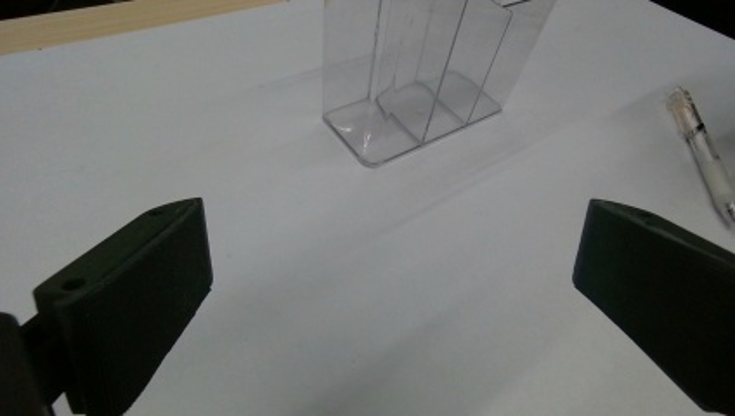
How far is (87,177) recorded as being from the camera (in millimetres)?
206

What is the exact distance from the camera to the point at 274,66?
0.938 ft

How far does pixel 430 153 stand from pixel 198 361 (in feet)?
0.575

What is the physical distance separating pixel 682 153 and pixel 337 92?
257mm

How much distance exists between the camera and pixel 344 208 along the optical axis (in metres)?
0.212

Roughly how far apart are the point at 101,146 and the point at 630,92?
399 millimetres

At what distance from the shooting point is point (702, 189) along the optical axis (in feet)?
0.833

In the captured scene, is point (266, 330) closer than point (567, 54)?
Yes

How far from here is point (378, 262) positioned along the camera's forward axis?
194 millimetres

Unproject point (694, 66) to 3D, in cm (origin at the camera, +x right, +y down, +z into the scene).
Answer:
(31.5, -13.7, 36.1)

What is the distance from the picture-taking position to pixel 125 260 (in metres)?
0.065

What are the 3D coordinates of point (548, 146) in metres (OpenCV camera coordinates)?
(0.127, -0.044, 0.264)

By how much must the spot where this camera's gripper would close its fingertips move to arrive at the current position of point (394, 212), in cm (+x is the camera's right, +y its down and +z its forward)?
(0.5, 0.0, 10.3)

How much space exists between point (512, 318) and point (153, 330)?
0.161 meters

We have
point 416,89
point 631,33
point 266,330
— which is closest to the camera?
point 266,330

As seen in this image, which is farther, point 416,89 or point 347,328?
point 416,89

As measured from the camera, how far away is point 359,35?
0.191 m

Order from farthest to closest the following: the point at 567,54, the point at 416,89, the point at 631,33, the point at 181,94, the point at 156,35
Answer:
1. the point at 631,33
2. the point at 567,54
3. the point at 156,35
4. the point at 181,94
5. the point at 416,89

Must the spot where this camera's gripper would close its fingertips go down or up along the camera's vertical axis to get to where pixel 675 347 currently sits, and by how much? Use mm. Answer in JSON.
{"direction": "down", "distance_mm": 24}

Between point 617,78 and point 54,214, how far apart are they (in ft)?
1.392

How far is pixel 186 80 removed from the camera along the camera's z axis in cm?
26.5

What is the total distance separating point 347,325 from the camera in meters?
0.172

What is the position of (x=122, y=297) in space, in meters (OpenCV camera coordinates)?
(-0.042, 0.015, 0.063)

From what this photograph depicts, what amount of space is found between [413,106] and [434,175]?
0.150 feet

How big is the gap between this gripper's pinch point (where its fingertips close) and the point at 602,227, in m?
0.051

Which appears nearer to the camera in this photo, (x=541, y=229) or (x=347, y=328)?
(x=347, y=328)

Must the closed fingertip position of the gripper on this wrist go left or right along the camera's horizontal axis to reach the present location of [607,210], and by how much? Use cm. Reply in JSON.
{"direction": "right", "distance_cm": 4.4}
